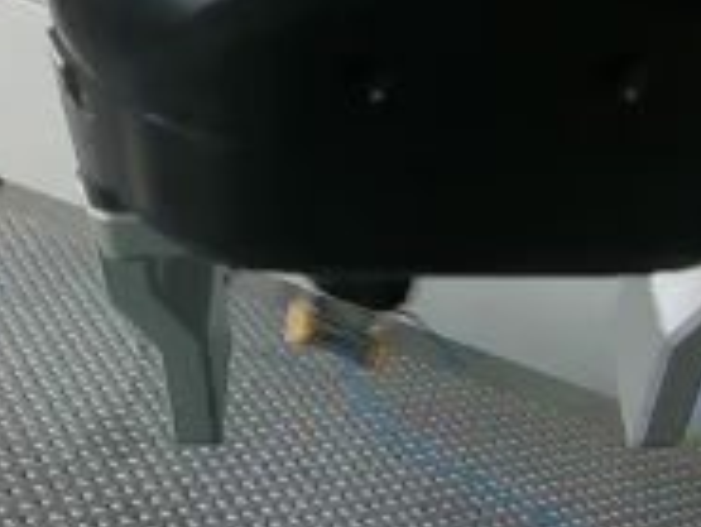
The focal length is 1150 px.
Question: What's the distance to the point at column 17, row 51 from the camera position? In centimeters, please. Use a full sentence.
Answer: From the lens, the point at column 17, row 51 is about 155.3 centimeters away.

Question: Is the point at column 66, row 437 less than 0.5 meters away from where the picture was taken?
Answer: no

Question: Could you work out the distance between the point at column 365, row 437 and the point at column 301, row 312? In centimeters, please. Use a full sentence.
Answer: The distance of the point at column 365, row 437 from the point at column 301, row 312 is about 16.7 centimeters.

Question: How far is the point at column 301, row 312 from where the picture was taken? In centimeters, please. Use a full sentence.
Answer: The camera is separated from the point at column 301, row 312 by 76.8 centimeters.

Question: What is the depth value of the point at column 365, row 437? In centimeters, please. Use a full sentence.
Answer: The point at column 365, row 437 is at a depth of 89.1 centimeters.

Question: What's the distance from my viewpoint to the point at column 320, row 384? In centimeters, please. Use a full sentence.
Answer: The distance from the camera to the point at column 320, row 384 is 94.5 centimeters.

